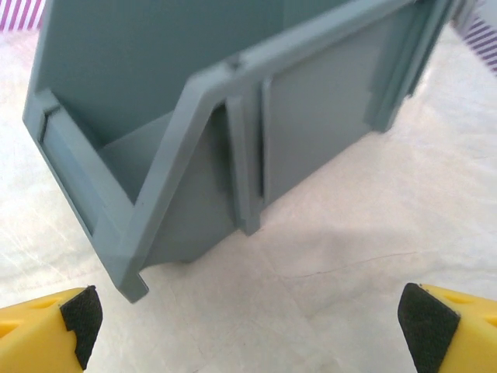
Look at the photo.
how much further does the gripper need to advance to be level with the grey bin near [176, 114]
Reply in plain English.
35mm forward.

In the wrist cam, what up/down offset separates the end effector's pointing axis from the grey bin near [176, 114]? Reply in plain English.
It's 49mm up.

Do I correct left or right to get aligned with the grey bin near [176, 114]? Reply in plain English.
It's left for the grey bin near [176, 114].

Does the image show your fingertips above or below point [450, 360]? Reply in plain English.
In the image, the fingertips are above point [450, 360].

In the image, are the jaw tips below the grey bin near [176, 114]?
Yes.

